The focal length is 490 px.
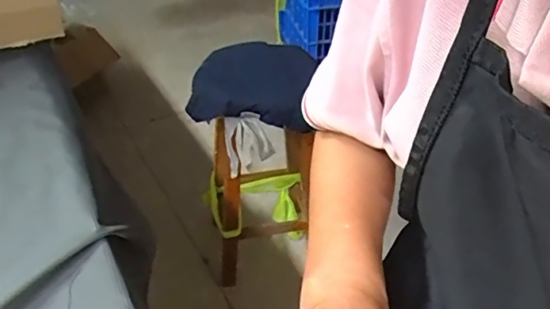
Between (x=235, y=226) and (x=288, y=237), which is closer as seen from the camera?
(x=235, y=226)

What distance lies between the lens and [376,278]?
10.72 inches

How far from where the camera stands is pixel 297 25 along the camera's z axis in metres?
1.897

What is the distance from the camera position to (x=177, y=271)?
140.3 centimetres

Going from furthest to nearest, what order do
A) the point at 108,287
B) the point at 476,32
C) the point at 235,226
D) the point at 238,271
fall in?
the point at 238,271
the point at 235,226
the point at 108,287
the point at 476,32

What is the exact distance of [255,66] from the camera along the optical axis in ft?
3.679

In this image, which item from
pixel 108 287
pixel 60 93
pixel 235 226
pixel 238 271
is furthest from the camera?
pixel 238 271

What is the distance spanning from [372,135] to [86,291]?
0.273m

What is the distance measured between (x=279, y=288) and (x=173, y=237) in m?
0.346

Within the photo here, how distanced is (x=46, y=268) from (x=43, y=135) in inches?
9.73

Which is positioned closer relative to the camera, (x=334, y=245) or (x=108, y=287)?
(x=334, y=245)

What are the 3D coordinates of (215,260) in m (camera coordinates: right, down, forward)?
(-0.180, 0.322, 1.499)

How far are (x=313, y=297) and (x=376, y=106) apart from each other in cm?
12.7

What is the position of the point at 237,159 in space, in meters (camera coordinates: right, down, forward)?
(-0.085, 0.012, 1.105)

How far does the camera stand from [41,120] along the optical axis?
66.9cm

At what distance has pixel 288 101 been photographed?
3.427 ft

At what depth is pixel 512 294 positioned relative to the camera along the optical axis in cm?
21.5

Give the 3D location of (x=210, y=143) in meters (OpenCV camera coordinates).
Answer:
(-0.248, -0.044, 1.886)

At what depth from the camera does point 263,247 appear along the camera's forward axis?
4.777 ft

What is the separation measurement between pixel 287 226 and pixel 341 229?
101.8cm

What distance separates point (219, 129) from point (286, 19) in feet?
3.168

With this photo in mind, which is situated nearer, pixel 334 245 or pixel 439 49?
pixel 439 49

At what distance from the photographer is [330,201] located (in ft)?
1.087
